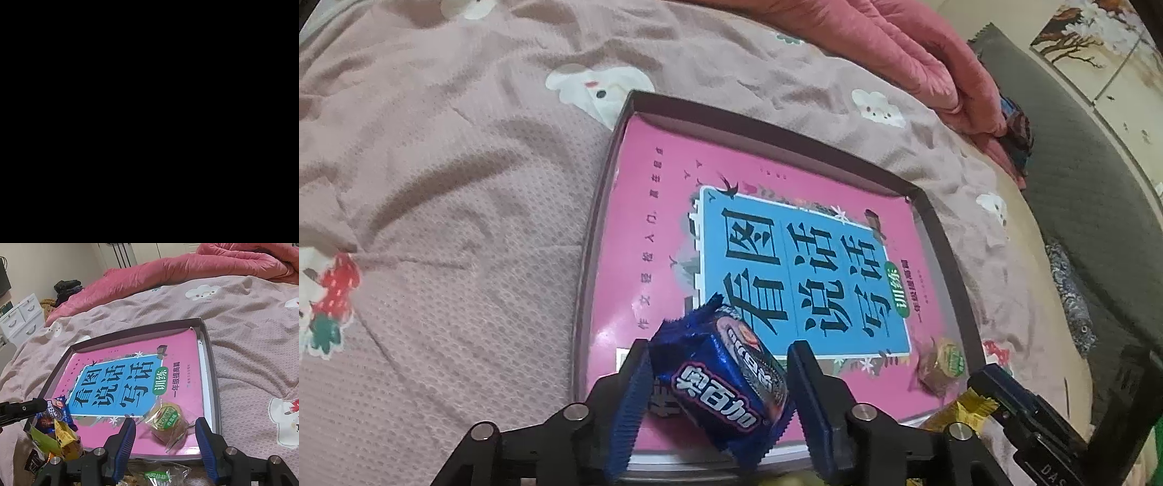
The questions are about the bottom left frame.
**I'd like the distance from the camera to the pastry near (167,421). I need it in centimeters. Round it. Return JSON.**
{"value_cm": 14}

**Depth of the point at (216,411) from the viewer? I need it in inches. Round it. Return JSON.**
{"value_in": 5}

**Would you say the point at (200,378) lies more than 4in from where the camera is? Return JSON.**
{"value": true}

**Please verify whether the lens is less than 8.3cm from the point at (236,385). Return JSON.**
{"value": false}

